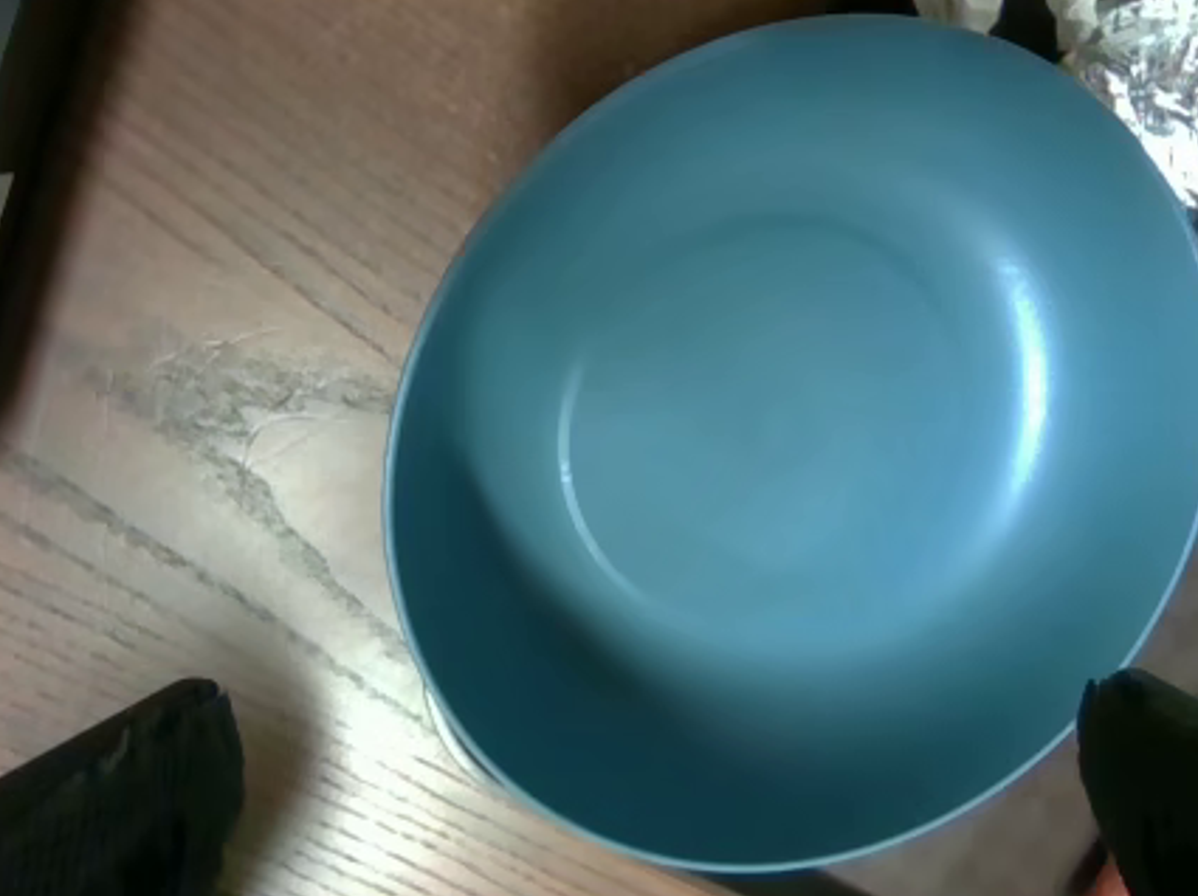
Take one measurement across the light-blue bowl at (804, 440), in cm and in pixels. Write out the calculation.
True size ≈ 19.8 cm
Edges: (484, 763), (1120, 128)
Size in pixels = √((1120 - 484)² + (763 - 128)²) = 899 px
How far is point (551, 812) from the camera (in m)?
0.206
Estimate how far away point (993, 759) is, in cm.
24.4
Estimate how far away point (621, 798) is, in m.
0.223
